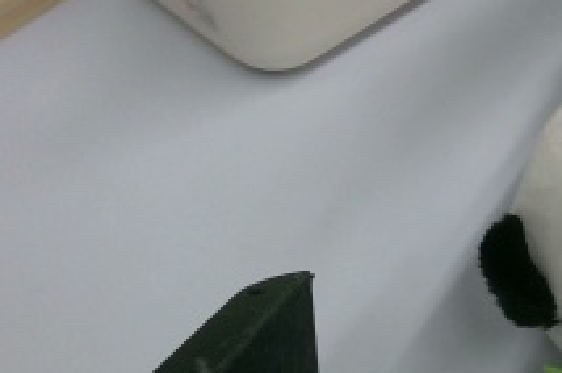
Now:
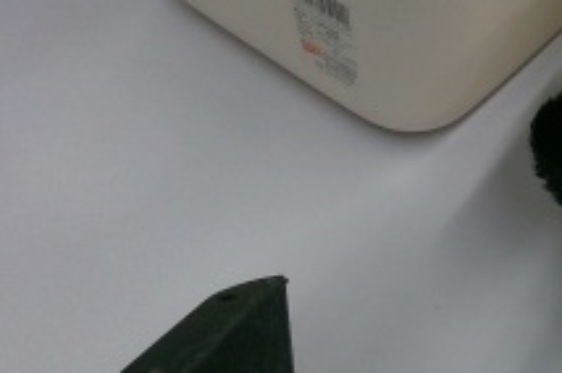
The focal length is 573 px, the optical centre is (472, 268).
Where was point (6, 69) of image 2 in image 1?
[40, 211]
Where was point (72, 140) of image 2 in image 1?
[94, 272]
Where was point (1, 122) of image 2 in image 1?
[36, 260]
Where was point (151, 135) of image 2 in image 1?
[161, 261]
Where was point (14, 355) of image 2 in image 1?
out of view
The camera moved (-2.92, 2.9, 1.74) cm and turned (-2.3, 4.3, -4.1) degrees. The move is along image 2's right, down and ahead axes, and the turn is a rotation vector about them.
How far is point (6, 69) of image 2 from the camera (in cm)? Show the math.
In image 1: (40, 211)
Lens distortion: too large to triangulate
Depth by eye: about 23.2 cm
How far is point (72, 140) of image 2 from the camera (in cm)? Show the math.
In image 1: (94, 272)
Lens distortion: small
Corrected for the turn = (94, 272) rotated by (2.3, -4.3, 4.1) degrees = (30, 218)
Disparity in y = 218 - 140 = 78 px
Pixels from centre = 218 - 268 = -50 px
Depth = (focal length * move down - pixels from centre * move ahead) / disparity = (573 * 2.9 - (-50) * 1.74) / 78 = (1661.7 - (-87)) / 78 = 1748.7 / 78 = 22.4 cm
